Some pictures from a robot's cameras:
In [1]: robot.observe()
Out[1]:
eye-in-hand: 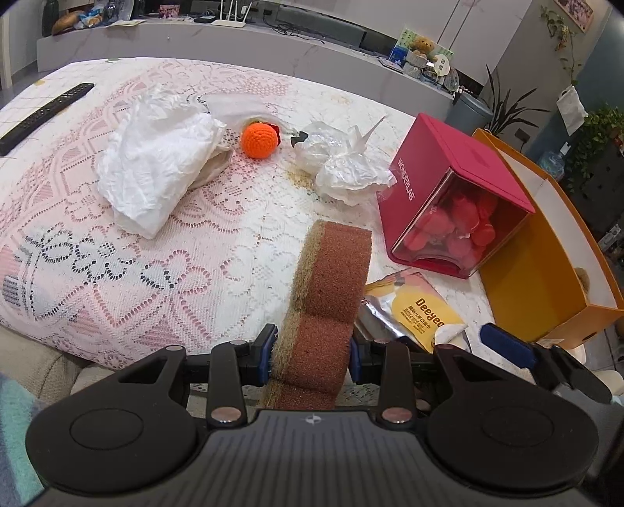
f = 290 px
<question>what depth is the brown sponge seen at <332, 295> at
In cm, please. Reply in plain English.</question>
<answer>Roughly 11.9 centimeters from the viewpoint.</answer>
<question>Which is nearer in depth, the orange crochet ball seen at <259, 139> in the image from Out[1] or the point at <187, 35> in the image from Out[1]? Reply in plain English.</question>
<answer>The orange crochet ball seen at <259, 139> in the image from Out[1] is closer to the camera.</answer>
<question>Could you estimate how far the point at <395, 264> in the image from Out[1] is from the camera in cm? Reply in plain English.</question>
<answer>Somewhere near 28.5 centimeters.</answer>
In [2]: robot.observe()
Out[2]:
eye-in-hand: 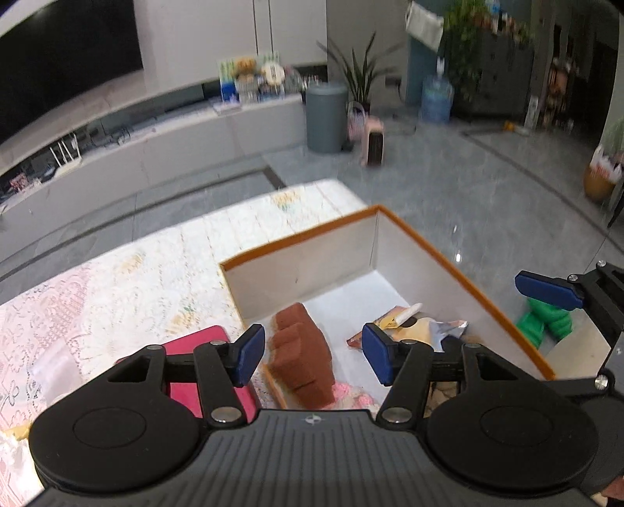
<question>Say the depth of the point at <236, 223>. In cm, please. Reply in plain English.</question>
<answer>Maybe 51.6 centimeters.</answer>
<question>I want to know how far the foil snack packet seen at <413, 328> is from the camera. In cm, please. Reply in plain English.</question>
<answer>Its depth is about 27.4 centimeters.</answer>
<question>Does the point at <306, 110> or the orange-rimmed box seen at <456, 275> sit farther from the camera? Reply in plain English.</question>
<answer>The point at <306, 110> is the farther one.</answer>
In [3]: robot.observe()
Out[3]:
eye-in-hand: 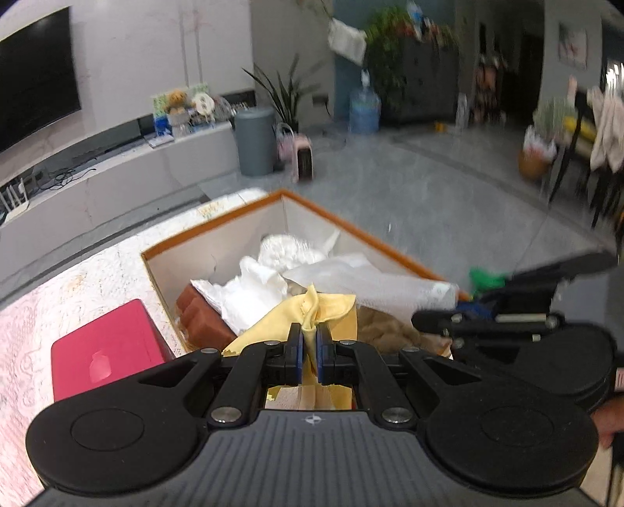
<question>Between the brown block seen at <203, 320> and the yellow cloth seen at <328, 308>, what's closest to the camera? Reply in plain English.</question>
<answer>The yellow cloth.</answer>
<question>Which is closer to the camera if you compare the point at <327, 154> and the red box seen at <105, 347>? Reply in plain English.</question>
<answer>The red box seen at <105, 347> is nearer.</answer>
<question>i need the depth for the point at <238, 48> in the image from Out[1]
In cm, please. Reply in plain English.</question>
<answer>Somewhere near 129.6 centimeters.</answer>
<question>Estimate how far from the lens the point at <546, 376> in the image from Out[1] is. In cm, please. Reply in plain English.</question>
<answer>13.6 centimeters from the camera.</answer>
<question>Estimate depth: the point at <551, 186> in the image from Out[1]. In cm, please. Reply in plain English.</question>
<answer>It's 38.1 centimeters away.</answer>
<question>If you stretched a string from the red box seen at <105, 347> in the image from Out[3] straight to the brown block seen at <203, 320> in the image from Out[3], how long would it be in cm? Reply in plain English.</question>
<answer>Roughly 8.9 centimeters in a straight line.</answer>
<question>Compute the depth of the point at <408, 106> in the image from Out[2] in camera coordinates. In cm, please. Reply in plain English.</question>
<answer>I'd estimate 213.2 centimeters.</answer>
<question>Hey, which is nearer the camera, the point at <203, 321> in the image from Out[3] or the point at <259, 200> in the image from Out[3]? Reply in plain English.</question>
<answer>The point at <203, 321> in the image from Out[3] is closer.</answer>
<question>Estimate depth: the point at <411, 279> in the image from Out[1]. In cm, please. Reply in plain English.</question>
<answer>It's 23.5 centimeters away.</answer>
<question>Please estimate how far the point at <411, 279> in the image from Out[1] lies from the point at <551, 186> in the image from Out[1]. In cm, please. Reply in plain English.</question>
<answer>They're about 40.5 centimeters apart.</answer>
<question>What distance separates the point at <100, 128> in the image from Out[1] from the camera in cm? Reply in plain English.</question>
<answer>Roughly 27.6 centimeters.</answer>
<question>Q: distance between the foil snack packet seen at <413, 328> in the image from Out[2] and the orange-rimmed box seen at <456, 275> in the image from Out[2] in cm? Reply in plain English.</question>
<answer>It comes to 6.9 centimeters.</answer>
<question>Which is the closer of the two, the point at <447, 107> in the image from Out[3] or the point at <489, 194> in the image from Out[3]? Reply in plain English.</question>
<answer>Should be the point at <489, 194> in the image from Out[3].</answer>
